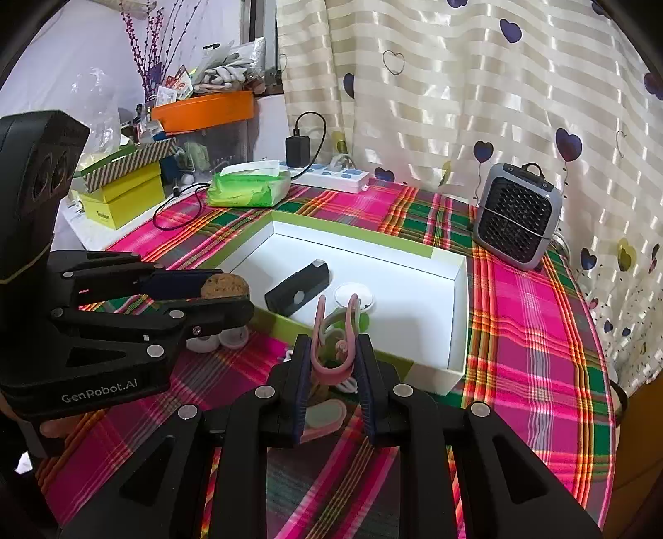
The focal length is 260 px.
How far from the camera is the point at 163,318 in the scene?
0.094 meters

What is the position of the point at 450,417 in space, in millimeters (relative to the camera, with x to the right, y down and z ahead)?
(38, 44, 66)

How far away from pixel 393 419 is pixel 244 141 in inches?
27.79

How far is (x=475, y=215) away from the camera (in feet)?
1.405

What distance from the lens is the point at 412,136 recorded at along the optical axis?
428 mm

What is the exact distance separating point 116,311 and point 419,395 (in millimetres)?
313

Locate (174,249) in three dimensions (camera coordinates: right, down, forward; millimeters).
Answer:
(-220, -41, 311)

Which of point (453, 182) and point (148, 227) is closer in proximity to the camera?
point (148, 227)

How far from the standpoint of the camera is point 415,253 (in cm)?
26.8

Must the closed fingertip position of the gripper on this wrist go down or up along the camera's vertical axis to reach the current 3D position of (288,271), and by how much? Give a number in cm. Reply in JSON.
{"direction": "up", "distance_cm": 4.4}

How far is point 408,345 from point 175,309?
0.177 meters

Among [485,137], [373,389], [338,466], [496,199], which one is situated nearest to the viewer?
[373,389]

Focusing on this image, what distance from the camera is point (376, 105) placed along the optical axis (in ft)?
1.337

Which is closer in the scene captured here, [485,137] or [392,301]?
[392,301]

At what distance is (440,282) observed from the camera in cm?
26.4

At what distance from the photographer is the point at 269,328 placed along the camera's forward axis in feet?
0.651

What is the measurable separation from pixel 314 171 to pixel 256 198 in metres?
0.163

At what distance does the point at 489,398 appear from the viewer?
0.160 metres

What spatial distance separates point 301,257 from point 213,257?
3.98 inches

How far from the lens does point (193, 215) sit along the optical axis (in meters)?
0.385

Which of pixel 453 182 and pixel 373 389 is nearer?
pixel 373 389

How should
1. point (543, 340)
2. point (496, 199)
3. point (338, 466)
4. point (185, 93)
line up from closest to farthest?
point (338, 466) → point (543, 340) → point (496, 199) → point (185, 93)

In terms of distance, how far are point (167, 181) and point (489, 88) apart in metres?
0.754

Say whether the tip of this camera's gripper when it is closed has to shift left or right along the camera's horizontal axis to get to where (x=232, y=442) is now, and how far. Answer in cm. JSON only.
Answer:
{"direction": "left", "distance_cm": 2.7}

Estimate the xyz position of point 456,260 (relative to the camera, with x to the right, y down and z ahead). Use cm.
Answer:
(13.6, -2.0, 25.2)

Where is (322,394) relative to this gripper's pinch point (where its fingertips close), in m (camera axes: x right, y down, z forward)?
(-0.006, 0.038, 0.024)

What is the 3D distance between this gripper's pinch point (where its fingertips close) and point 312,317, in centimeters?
9.7
